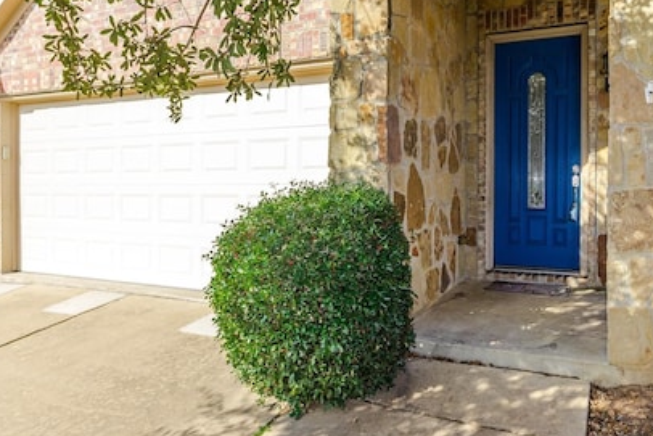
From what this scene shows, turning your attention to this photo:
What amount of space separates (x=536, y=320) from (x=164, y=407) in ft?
8.24

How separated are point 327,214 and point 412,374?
114 centimetres

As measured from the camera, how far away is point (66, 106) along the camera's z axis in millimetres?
6614

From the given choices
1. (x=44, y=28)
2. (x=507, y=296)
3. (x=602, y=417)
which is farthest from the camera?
(x=44, y=28)

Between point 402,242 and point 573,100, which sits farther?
point 573,100

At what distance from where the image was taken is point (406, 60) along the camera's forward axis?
11.7 ft

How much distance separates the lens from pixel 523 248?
4748 millimetres

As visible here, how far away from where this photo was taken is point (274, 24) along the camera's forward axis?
2.65 metres

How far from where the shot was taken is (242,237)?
2831mm

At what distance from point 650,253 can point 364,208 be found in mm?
1586

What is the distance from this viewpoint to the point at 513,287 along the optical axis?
452cm

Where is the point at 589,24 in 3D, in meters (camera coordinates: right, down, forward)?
(2.40, -1.76, 4.21)

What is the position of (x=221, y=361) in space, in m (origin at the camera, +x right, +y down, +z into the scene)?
(-0.71, 0.99, 3.66)

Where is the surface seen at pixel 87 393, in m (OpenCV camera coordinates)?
(-1.43, 1.07, 3.34)

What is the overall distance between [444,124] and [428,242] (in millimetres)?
1097

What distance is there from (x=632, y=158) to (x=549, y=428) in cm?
148

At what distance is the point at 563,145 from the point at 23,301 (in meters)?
5.75

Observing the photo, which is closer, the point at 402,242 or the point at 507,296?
the point at 402,242

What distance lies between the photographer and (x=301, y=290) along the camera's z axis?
2547 mm

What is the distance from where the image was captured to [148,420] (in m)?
2.94

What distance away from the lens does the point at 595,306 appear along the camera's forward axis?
12.4ft

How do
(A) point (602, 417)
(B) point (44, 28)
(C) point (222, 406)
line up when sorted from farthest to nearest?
1. (B) point (44, 28)
2. (C) point (222, 406)
3. (A) point (602, 417)

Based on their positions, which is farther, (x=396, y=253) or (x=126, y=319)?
(x=126, y=319)
